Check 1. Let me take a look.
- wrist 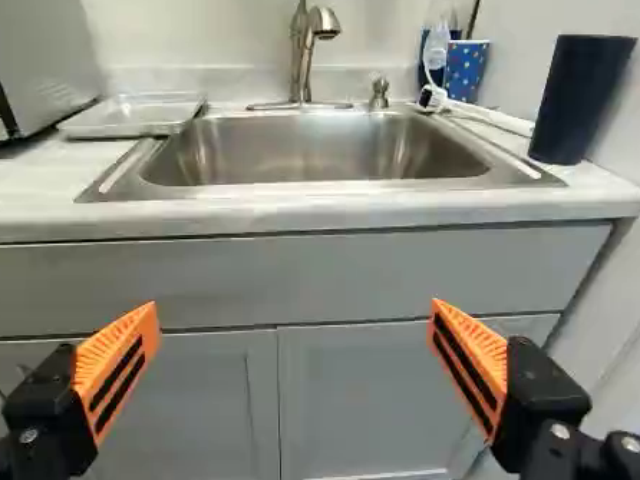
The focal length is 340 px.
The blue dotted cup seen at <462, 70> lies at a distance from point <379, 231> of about 0.547 m.
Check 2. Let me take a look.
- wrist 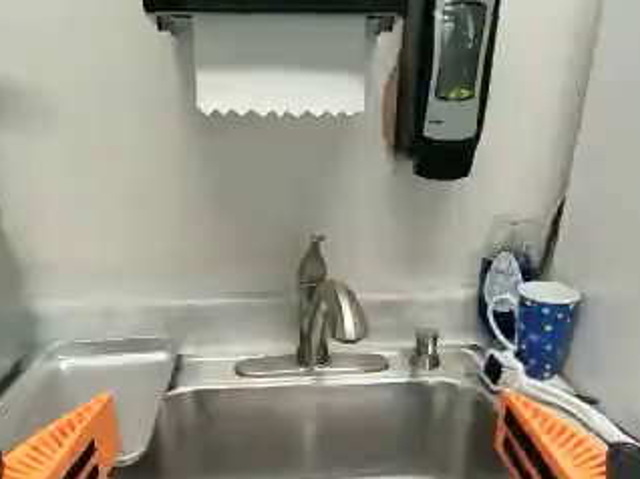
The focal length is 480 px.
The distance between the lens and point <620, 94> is 0.697 m.
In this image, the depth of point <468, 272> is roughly 0.908 m.
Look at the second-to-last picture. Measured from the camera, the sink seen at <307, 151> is 0.839 m away.
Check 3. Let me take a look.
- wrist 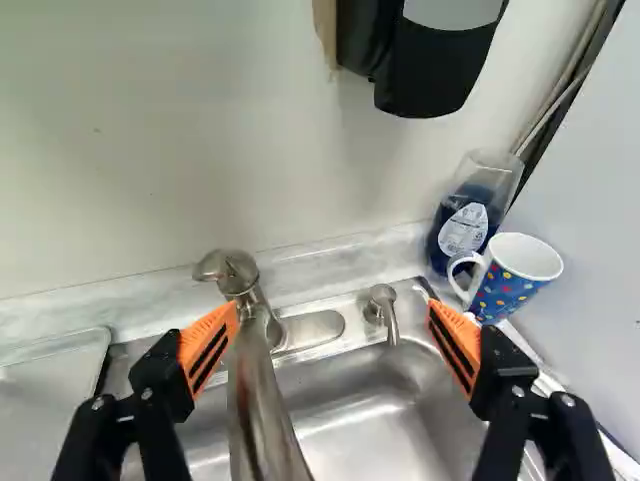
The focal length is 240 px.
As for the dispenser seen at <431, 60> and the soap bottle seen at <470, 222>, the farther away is the soap bottle.
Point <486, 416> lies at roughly 0.111 m from the camera.
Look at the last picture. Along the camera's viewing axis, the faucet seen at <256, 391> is 0.155 m out.
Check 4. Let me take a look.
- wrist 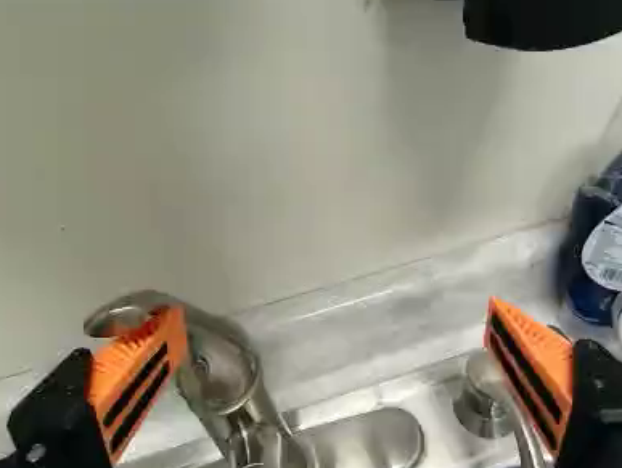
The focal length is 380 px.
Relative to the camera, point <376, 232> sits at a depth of 0.341 m.
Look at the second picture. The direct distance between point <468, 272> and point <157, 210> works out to 0.570 m.
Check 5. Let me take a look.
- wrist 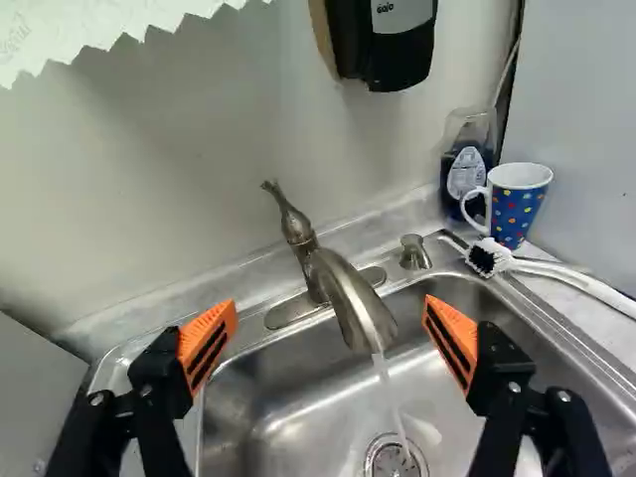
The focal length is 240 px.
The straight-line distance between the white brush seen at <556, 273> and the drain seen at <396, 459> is 0.433 m.
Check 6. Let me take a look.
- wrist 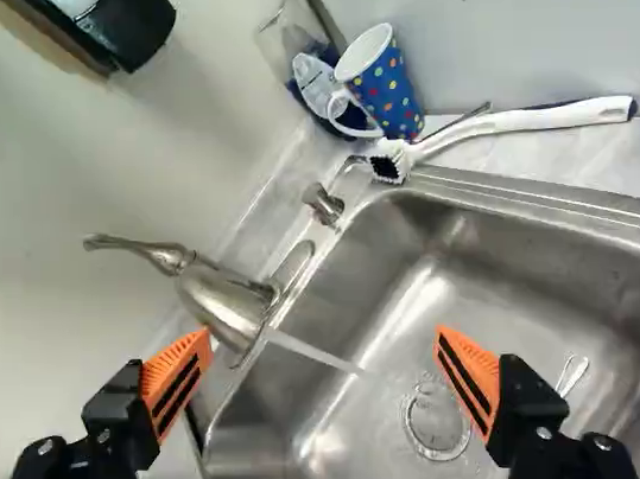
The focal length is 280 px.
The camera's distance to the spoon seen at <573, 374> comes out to 0.361 m.
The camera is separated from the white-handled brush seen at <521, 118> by 0.345 m.
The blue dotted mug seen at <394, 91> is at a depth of 0.407 m.
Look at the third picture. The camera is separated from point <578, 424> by 0.087 m.
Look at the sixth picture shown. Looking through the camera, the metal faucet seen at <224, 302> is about 0.226 m away.
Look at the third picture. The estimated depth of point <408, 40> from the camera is 0.168 m.
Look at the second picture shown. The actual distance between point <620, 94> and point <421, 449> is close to 0.613 m.
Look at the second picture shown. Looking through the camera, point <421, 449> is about 0.792 m away.
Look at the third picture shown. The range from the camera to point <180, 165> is 0.275 m.
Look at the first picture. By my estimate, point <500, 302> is 0.540 m from the camera.
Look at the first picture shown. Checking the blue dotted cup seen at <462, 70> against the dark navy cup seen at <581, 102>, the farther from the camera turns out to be the blue dotted cup.
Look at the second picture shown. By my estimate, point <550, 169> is 0.861 m from the camera.
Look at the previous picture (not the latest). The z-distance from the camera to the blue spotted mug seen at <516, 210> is 0.388 m.
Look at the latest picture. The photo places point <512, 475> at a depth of 0.084 m.
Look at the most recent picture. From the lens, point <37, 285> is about 0.385 m away.
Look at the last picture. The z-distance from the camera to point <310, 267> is 0.472 m.
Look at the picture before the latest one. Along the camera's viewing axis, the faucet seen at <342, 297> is 0.223 m out.
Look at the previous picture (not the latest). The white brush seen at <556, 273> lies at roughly 0.378 m from the camera.
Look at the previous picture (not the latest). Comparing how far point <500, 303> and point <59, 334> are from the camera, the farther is point <59, 334>.
